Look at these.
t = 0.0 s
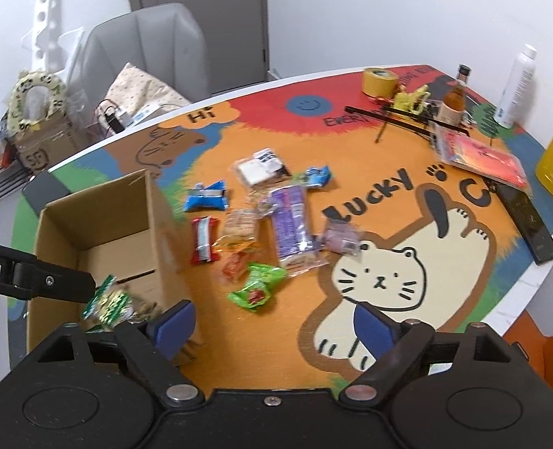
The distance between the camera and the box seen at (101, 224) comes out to 34.8cm.
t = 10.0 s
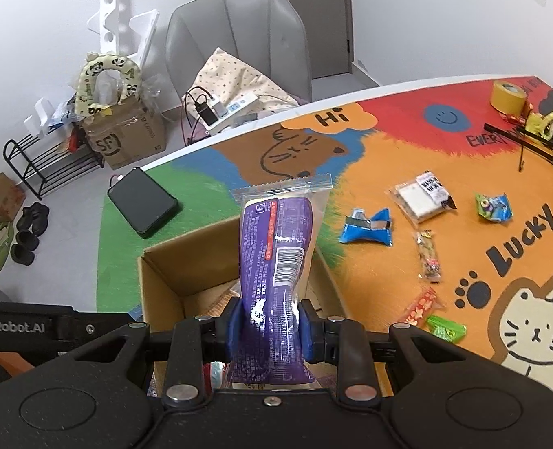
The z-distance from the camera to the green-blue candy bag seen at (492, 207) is 31.7cm.
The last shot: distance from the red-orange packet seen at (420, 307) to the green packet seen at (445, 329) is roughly 3.5cm
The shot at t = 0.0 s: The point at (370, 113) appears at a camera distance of 54.3cm.
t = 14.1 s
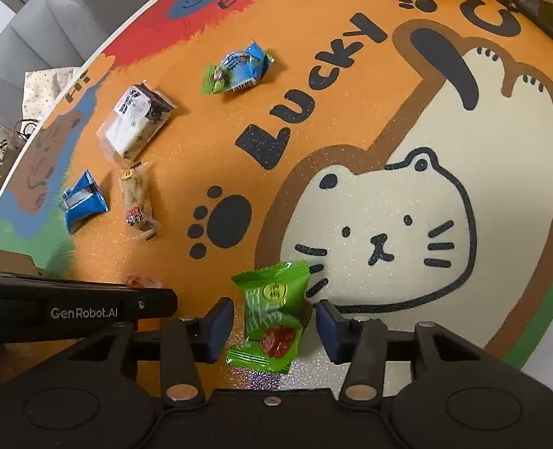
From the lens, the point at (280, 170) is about 19.7cm away.
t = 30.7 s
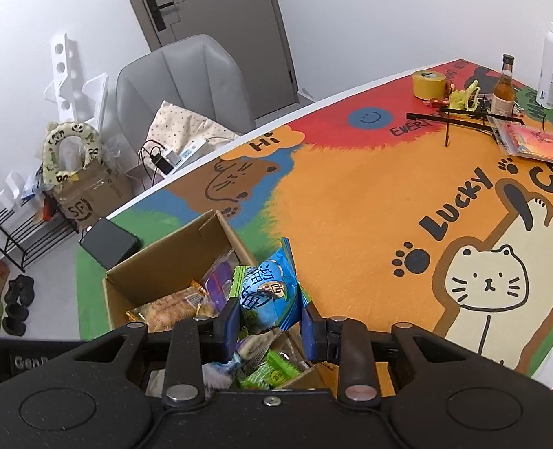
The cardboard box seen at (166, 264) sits 32.7cm from the camera.
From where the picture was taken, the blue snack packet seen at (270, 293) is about 12.7cm away.
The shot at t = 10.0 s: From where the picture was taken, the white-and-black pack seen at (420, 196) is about 34.6cm away.
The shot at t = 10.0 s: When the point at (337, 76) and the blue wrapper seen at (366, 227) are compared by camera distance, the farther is the point at (337, 76).
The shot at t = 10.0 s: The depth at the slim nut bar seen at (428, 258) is 30.3cm.
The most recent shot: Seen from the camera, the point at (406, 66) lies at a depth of 102.8cm.
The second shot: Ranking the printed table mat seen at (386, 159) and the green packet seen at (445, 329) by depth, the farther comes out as the printed table mat.
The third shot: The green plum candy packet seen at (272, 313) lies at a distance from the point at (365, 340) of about 5.6cm.
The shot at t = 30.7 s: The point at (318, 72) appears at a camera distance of 169.1cm.
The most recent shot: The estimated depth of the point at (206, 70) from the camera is 95.6cm.
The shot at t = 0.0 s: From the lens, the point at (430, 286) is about 33.5cm away.
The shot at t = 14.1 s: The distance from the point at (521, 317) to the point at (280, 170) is 17.8cm.
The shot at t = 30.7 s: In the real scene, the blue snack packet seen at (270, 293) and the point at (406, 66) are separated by 124.0cm, point to point.
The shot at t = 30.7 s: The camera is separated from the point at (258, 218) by 44.0cm.
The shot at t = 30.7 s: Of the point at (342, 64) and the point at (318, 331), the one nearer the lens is the point at (318, 331).
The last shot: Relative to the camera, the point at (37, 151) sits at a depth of 126.4cm.
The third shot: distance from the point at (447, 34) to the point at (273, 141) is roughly 18.1cm
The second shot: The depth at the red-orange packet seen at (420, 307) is 26.8cm.
